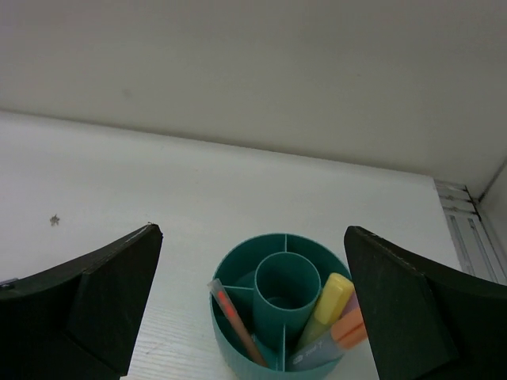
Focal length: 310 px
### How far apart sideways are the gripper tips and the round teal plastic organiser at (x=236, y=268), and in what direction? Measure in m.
left 0.017

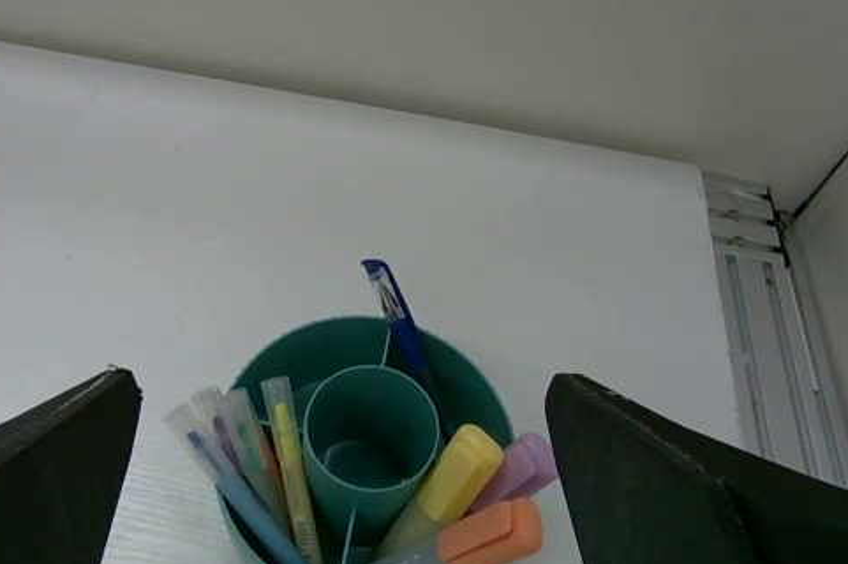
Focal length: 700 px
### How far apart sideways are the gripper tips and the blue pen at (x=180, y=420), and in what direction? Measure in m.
left 0.071

